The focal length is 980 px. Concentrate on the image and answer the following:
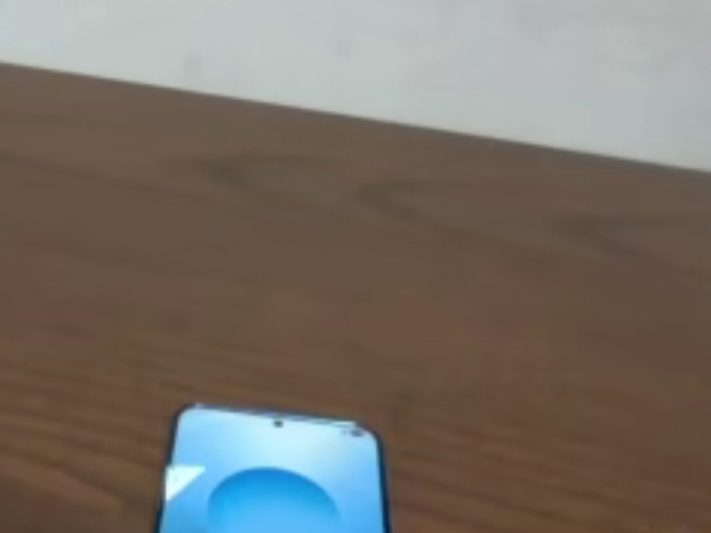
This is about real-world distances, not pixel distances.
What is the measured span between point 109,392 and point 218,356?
0.165 ft

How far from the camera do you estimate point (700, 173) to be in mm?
643

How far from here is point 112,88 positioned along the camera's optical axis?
593mm

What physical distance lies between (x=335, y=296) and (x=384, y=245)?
5.8cm

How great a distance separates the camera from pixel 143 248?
1.475 ft

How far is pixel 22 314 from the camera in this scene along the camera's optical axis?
0.39 metres

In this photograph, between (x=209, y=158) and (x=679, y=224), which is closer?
(x=209, y=158)

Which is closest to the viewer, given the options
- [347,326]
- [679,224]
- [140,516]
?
[140,516]

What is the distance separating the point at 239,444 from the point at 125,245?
0.482 ft

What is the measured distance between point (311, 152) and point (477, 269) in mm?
132

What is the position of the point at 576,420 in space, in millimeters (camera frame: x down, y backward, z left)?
(61, -406, -86)

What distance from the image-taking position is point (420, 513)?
34.4 centimetres

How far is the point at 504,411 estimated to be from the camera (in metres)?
0.40

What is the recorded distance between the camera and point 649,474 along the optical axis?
38.7 cm

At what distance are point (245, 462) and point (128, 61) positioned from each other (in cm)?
34.9

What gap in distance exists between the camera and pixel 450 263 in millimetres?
488

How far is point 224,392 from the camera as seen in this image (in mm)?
376

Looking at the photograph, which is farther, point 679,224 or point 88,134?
point 679,224

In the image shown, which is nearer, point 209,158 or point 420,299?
point 420,299

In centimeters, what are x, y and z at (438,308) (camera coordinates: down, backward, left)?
(1.9, -45.5, -3.5)

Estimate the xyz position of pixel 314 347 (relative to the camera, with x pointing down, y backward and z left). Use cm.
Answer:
(3.4, -41.0, 1.8)

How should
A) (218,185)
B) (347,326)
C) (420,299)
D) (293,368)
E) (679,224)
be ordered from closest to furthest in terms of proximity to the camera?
(293,368) → (347,326) → (420,299) → (218,185) → (679,224)

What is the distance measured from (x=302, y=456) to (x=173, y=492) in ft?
0.16
